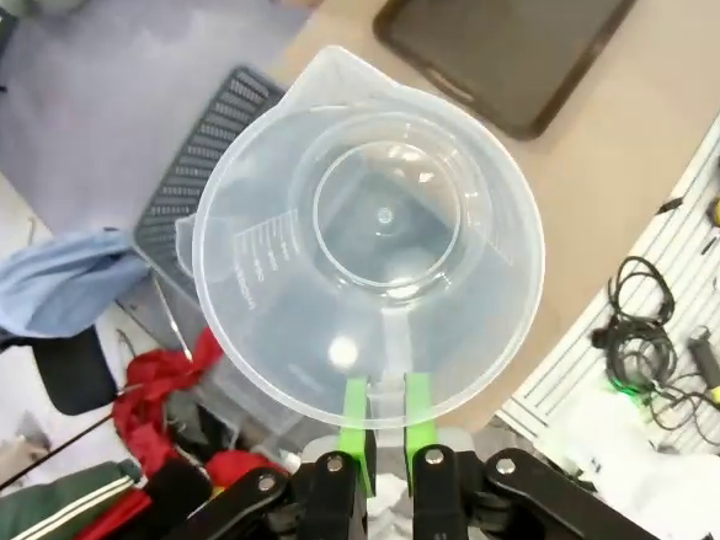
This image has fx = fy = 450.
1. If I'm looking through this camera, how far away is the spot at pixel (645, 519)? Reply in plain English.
Estimated at 0.438 meters.
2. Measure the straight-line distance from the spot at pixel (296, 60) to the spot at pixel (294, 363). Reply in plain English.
Best guess: 0.611 meters.
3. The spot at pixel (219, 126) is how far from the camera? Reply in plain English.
0.596 meters from the camera.
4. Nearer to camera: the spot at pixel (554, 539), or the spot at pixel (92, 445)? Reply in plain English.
The spot at pixel (554, 539) is nearer the lens.
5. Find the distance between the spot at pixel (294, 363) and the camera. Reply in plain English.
Around 0.144 meters.
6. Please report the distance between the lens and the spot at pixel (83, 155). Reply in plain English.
Approximately 1.768 meters.
